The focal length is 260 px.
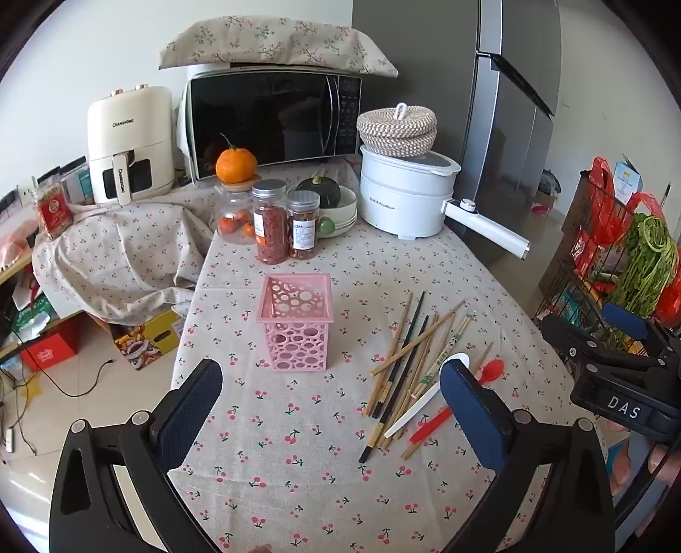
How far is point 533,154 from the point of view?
29.98 inches

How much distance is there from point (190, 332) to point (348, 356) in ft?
0.77

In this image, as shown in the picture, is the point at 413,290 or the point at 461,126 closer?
the point at 413,290

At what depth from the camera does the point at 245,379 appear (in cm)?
30.2

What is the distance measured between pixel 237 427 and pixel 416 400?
21.1cm

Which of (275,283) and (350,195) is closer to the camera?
(275,283)

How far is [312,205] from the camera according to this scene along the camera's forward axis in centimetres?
43.1

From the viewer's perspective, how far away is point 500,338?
36.5 centimetres

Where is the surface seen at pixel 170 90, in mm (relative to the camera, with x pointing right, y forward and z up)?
(-411, 420, 498)

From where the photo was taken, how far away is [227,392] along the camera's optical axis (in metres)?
0.28

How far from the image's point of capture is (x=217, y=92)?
403 mm

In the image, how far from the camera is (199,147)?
0.46m

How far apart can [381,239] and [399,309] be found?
0.21m

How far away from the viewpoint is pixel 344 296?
0.43 metres

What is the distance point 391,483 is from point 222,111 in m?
0.70

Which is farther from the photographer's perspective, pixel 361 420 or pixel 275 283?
pixel 275 283

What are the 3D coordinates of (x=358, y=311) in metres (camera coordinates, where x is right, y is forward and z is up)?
(0.040, 0.408, -0.038)

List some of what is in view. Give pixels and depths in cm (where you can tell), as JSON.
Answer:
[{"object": "microwave", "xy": [273, 123], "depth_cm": 53.2}, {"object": "orange", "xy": [236, 165], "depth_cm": 43.3}, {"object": "white electric pot", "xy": [404, 196], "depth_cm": 50.3}, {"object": "air fryer", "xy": [130, 143], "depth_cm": 38.7}, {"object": "green squash", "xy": [319, 190]}, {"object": "red spoon", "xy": [492, 369], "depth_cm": 31.3}]
